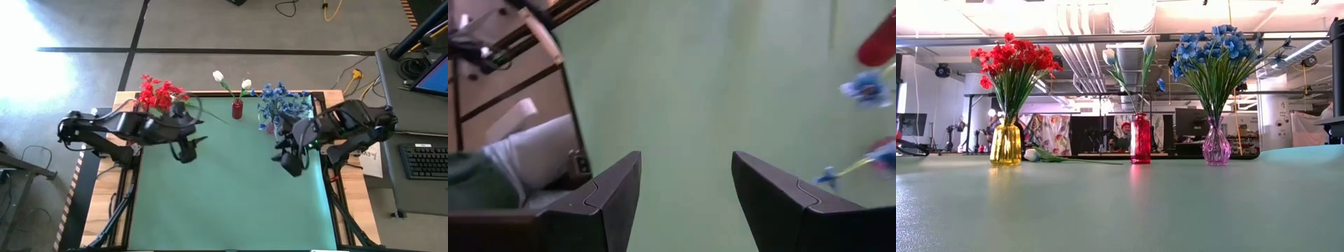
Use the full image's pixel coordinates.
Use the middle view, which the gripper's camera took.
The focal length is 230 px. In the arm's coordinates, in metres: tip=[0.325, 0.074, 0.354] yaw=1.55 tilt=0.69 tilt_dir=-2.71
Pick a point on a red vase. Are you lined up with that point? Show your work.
Red vase: pixel (881, 42)
Going straight down, the gripper lands at: (740, 178)
Offset right in the picture ≈ 0.230 m
Offset up in the picture ≈ 0.202 m
Picture right, in the arm's axes = (cos(yaw), sin(yaw)) = (cos(1.55), sin(1.55)) = (0.021, 1.000)
Picture up, in the arm's axes = (-sin(yaw), cos(yaw)) = (-1.000, 0.021)
Move = offset right × picture right + offset up × picture up = 0.230 × (0.021, 1.000) + 0.202 × (-1.000, 0.021) = (-0.197, 0.234) m
Goal = tip + move = (0.325, 0.074) + (-0.197, 0.234) = (0.128, 0.308) m
Length of the move = √((-0.197)² + 0.234²) = 0.306 m
Lined up (within 0.02 m)? 0.306 ≥ 0.02, so no
